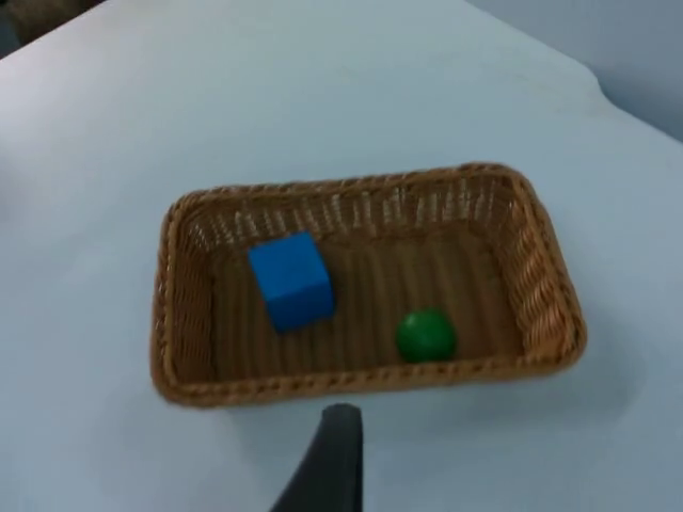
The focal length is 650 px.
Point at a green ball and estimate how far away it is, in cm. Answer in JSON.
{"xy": [426, 336], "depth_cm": 46.1}
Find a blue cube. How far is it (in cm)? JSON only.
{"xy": [291, 278], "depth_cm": 47.5}
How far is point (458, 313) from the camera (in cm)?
51.5
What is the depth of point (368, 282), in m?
0.535
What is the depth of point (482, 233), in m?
0.552
